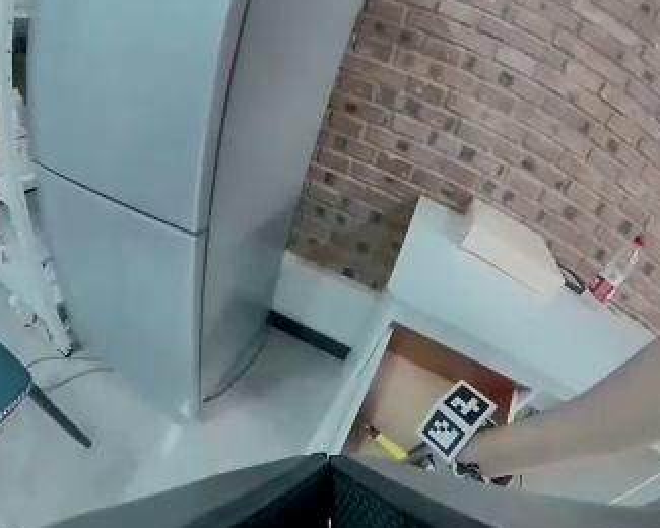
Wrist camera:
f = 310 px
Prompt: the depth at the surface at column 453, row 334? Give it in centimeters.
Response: Roughly 47 centimeters from the viewpoint.

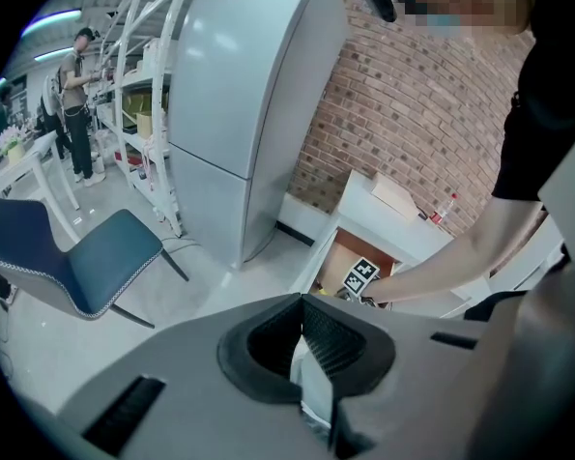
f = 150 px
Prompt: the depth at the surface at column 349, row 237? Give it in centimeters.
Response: Roughly 59 centimeters from the viewpoint.

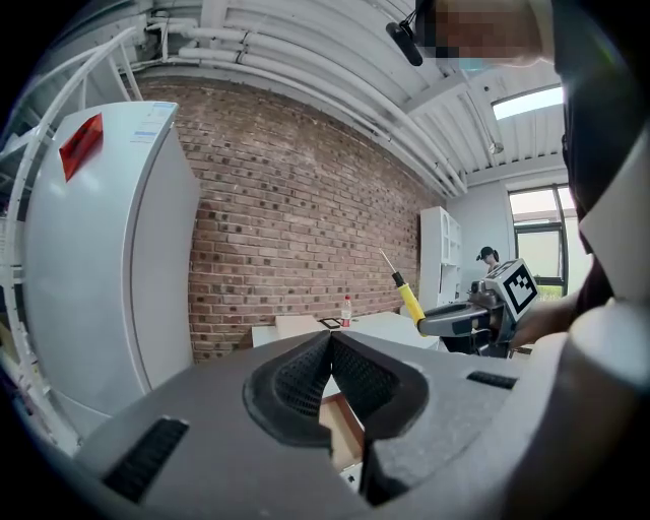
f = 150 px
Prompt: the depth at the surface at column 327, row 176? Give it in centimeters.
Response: Roughly 112 centimeters from the viewpoint.

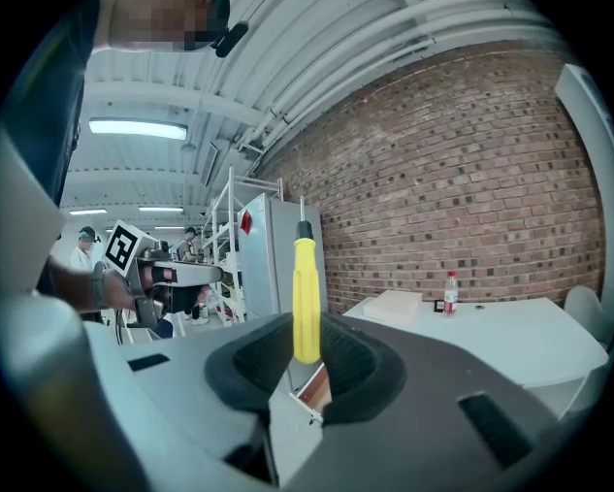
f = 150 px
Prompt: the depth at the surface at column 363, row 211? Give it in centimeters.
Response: Roughly 105 centimeters from the viewpoint.

